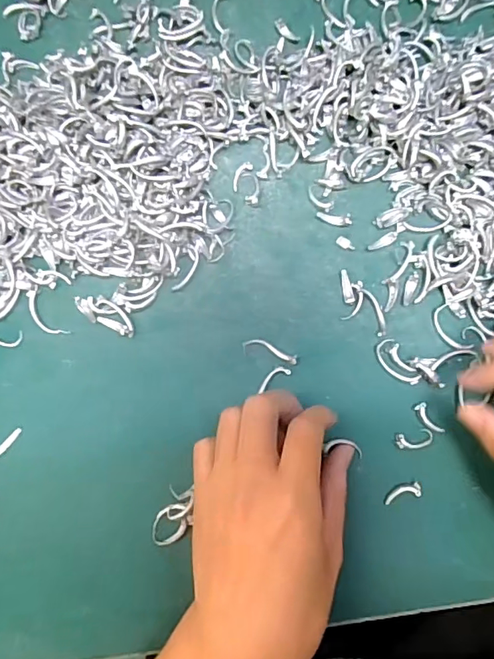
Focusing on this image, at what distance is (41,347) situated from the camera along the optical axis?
290 mm

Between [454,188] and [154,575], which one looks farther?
[454,188]

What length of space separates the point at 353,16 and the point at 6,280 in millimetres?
277

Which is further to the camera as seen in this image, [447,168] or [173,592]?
[447,168]

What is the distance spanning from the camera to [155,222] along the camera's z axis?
0.935 ft

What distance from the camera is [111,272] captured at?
29.5cm

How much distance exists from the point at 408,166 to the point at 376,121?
3.3 cm

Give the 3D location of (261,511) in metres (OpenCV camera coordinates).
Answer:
(0.006, 0.077, 0.211)

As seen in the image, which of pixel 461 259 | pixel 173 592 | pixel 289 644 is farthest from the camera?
pixel 461 259

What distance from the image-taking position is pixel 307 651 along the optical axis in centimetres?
21.3

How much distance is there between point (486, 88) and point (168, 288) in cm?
22.7

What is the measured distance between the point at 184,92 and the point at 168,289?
0.411 feet

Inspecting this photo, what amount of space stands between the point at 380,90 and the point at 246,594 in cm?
29.2

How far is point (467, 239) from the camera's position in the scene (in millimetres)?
288

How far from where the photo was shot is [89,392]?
283 mm

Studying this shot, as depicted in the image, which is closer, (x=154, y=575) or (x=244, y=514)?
(x=244, y=514)

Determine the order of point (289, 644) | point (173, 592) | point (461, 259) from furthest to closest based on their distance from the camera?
point (461, 259) → point (173, 592) → point (289, 644)

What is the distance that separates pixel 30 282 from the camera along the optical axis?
29.4 cm

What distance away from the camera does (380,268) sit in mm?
295

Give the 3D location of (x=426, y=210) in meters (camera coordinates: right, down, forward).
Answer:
(0.108, -0.072, 0.300)

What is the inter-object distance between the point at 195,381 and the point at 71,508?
0.312 ft

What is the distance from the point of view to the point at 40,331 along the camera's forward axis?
29.2 centimetres

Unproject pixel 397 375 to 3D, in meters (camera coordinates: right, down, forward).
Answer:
(0.085, 0.026, 0.283)
